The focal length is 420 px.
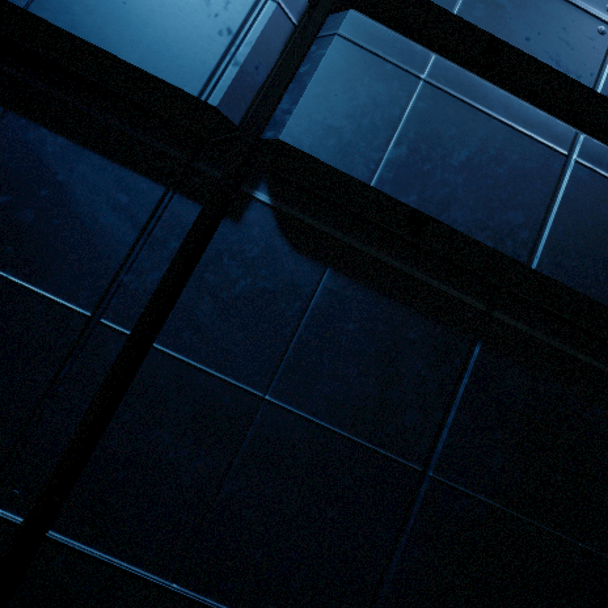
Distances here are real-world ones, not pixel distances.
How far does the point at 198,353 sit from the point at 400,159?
1.15 m

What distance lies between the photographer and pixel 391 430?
182 cm

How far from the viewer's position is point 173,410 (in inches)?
70.0

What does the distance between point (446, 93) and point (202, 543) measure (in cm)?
208

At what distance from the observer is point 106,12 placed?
1.63 m

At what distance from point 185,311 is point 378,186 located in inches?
37.2

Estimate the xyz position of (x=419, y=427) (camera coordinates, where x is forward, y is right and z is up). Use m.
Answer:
(1.83, 0.51, -0.52)

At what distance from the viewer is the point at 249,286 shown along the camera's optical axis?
182 centimetres

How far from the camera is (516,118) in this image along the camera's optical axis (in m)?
1.70

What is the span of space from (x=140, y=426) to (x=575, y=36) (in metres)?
2.57

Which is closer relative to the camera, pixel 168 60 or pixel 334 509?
pixel 168 60

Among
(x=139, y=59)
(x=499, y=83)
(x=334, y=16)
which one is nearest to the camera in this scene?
(x=139, y=59)

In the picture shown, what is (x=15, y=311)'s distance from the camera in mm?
1765

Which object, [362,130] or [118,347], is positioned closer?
[362,130]

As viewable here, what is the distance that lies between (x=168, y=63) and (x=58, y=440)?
4.99ft

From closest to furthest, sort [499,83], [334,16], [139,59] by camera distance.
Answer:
[139,59] < [334,16] < [499,83]

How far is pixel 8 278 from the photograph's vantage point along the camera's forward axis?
69.6 inches

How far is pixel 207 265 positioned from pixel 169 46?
2.93 feet

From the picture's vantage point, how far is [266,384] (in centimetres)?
180

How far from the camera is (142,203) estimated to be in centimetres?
181

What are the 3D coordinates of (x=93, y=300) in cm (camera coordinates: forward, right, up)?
(178, -84, 2)

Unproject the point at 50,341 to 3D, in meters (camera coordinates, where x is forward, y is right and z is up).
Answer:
(1.77, -0.98, -0.13)
